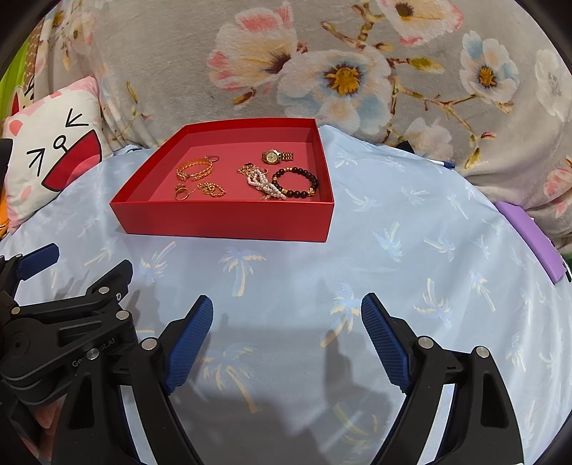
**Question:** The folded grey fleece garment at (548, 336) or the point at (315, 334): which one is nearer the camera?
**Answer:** not in view

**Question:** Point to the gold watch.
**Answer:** (276, 156)

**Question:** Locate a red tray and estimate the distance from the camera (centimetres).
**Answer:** (222, 218), 19.8cm

